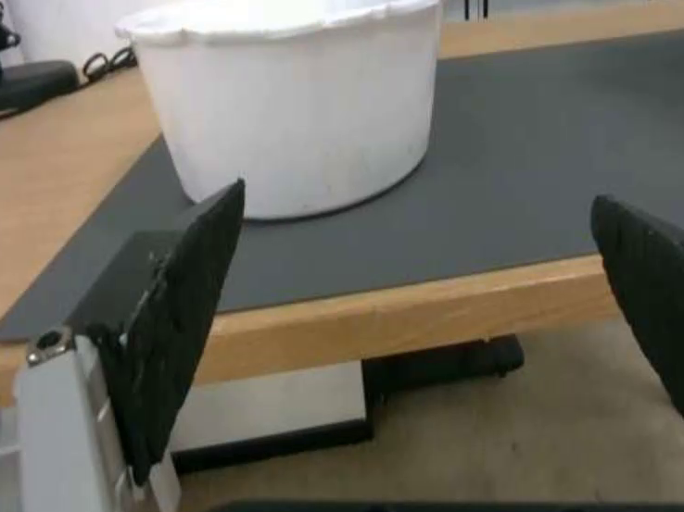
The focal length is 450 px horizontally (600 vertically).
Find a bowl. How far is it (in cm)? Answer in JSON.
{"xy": [295, 91], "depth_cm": 25.6}
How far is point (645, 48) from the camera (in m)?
0.56
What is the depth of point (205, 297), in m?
0.11
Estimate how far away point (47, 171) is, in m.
0.41
